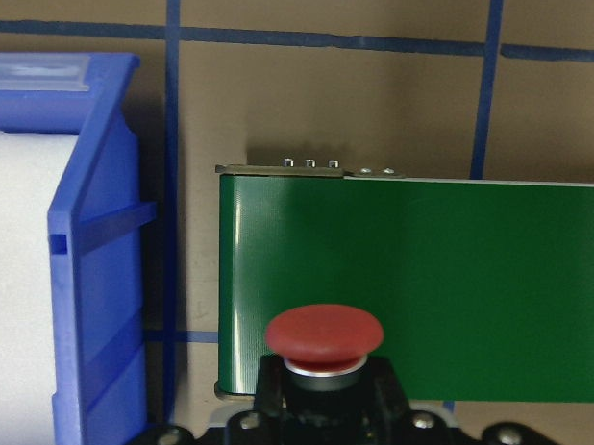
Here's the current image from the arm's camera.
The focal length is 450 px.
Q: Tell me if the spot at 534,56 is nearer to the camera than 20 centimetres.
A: no
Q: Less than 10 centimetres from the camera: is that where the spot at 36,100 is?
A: no
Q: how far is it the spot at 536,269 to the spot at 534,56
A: about 16.4 centimetres
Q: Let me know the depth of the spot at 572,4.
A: about 33.1 centimetres
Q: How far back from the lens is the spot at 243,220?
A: about 28.6 centimetres
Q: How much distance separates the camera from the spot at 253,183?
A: about 28.1 centimetres
